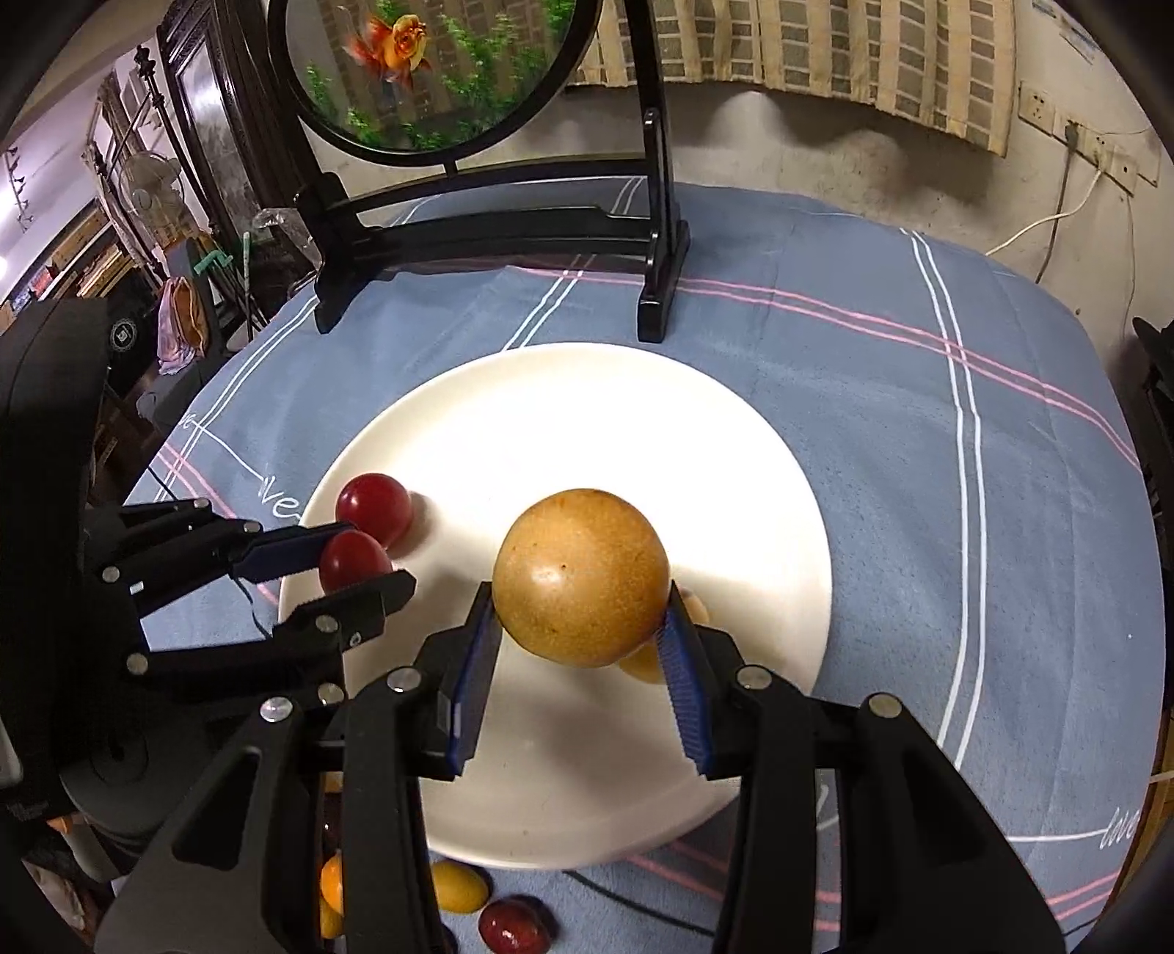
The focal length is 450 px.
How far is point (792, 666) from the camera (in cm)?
14.1
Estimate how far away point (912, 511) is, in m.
0.18
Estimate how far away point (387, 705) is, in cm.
6.7
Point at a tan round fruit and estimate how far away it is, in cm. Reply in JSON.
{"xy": [580, 571], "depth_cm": 9.9}
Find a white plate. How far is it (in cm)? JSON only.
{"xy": [580, 773], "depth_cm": 15.0}
